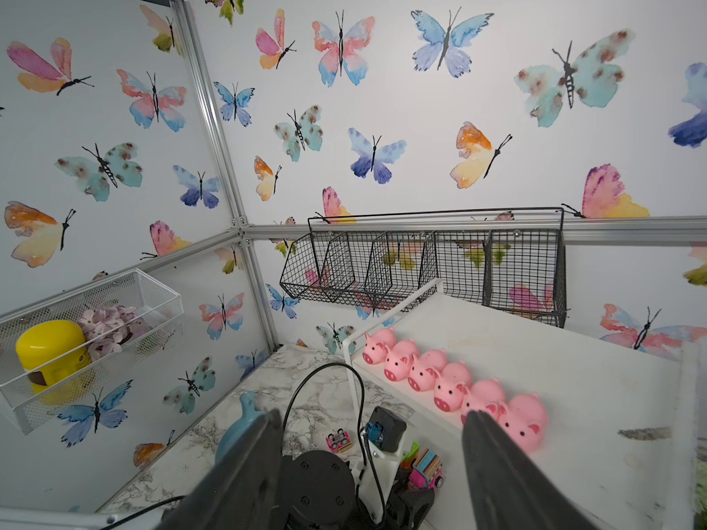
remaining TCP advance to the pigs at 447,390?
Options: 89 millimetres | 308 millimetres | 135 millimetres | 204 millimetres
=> 135 millimetres
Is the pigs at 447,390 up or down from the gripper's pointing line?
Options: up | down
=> down
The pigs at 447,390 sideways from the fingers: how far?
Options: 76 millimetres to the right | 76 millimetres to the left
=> 76 millimetres to the right
